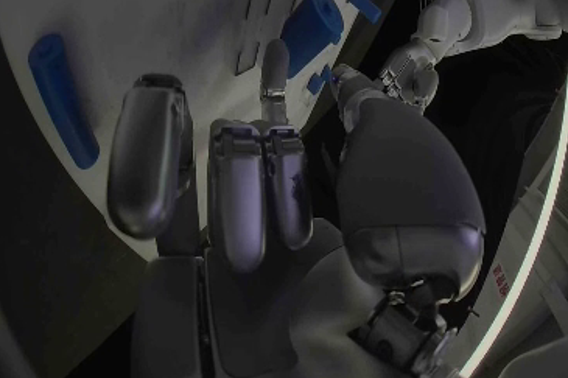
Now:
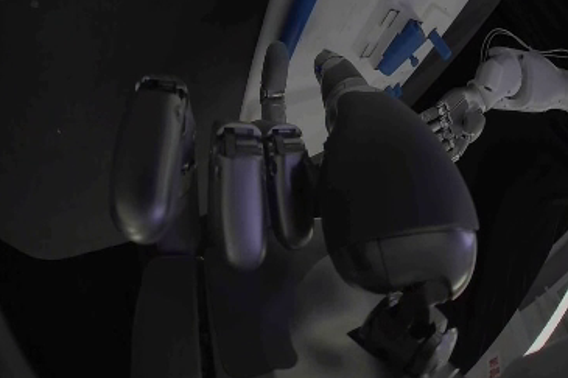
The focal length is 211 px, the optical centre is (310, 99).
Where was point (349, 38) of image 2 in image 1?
[207, 54]
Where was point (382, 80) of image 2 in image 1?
[298, 75]
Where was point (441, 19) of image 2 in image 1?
out of view
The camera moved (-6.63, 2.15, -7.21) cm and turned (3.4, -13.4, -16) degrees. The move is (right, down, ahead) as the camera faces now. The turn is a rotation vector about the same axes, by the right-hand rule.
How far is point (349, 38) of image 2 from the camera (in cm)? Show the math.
In image 1: (207, 54)
Lens distortion: too large to triangulate
Estimated depth ≈ 20.6 cm
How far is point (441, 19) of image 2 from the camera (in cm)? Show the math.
In image 1: out of view, so can't triangulate
Estimated depth ≈ 30.1 cm
